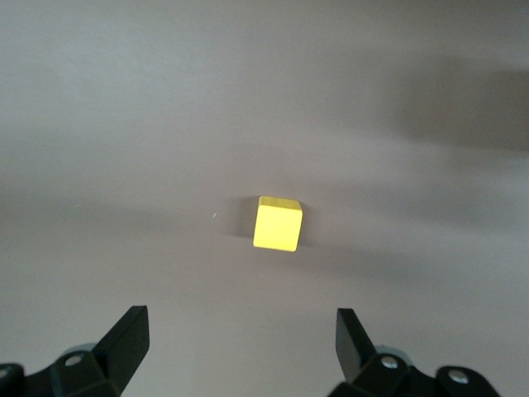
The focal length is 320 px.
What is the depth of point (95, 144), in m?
0.389
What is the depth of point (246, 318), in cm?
44.6
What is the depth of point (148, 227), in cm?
41.4
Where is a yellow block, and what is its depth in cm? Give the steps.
Location: (278, 223)
Edge pixels: (275, 249), (281, 198)
Size in the image = √((281 - 275)² + (249 - 198)²) = 51 px
Actual size ≈ 6.2 cm
Distance = focal length · actual size / size in the image = 320 · 6.2 / 51 = 38.9 cm
